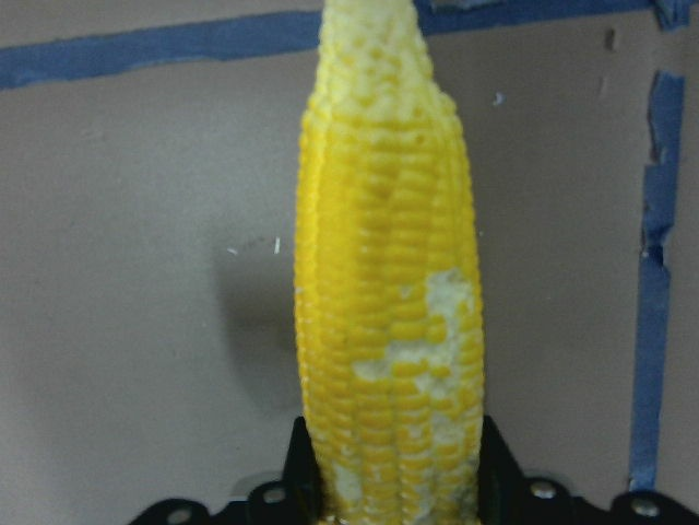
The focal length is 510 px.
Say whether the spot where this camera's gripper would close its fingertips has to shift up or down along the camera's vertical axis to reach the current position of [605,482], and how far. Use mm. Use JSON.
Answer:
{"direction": "down", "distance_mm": 20}

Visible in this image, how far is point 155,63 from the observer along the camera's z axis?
0.133m

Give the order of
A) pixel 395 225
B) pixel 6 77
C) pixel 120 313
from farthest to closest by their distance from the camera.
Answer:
pixel 120 313
pixel 6 77
pixel 395 225

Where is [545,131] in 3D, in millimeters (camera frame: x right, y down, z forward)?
(54, -37, 141)

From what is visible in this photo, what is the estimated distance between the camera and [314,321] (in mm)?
107

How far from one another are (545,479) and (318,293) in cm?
7.3

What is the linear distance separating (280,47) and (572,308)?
11.5 centimetres

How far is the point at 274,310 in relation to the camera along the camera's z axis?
15.5 cm

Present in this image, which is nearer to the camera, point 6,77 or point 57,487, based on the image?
point 6,77

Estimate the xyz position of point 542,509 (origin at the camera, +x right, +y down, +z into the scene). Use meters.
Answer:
(0.041, 0.053, 0.109)

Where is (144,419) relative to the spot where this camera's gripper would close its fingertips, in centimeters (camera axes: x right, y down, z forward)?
(-8.0, -0.7, 0.4)

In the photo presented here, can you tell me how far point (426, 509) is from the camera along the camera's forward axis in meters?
0.118

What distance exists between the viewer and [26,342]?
0.508ft

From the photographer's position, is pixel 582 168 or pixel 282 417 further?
pixel 282 417

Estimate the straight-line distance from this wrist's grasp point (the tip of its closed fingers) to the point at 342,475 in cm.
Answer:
4.8

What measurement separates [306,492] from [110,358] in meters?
0.082

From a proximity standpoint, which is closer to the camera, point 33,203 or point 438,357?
point 438,357

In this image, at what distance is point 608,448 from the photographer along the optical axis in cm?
17.4

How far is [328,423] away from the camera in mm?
113

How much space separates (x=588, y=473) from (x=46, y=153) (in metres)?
0.200

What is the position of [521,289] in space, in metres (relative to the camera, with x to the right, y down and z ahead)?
(0.052, 0.008, 0.155)

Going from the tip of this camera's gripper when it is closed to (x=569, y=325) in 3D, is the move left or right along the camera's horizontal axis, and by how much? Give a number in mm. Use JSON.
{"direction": "right", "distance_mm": 56}

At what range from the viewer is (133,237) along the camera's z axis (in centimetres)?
14.6

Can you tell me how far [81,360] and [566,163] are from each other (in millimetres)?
157

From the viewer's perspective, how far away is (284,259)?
150mm

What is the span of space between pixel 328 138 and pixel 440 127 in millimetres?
21

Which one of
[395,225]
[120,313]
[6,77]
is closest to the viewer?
[395,225]
